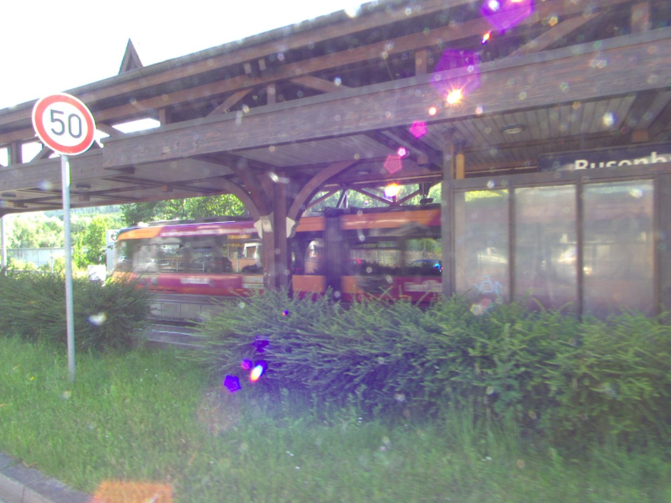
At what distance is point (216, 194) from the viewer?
964cm

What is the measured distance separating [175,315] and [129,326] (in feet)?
33.9

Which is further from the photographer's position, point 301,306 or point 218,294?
point 218,294

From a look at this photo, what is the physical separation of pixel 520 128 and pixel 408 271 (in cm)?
987

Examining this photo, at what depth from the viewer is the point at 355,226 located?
50.7 ft

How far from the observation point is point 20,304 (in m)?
6.42

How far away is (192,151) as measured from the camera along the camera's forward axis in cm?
555

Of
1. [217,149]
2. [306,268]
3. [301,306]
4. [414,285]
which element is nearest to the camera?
[301,306]

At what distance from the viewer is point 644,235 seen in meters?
4.01

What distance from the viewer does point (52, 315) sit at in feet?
20.5

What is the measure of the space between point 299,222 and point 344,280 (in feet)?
28.1

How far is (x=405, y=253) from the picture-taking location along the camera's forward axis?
14.6 metres

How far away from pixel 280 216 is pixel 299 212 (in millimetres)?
347

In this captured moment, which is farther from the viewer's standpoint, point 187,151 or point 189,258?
point 189,258

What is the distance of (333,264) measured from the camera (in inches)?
630

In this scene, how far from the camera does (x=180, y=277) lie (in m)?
19.5

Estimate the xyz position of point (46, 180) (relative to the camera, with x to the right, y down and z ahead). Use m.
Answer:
(-4.91, -1.17, 7.48)

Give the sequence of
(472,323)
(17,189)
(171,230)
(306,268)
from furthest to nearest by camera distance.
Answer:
(171,230), (306,268), (17,189), (472,323)

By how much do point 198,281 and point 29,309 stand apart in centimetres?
1255

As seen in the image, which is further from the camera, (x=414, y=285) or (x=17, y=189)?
(x=414, y=285)

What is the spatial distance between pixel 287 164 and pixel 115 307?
3.12 m

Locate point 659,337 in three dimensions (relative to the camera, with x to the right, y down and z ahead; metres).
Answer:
(2.28, 0.58, 3.23)

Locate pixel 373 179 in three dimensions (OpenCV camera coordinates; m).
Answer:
(0.68, -1.25, 8.04)
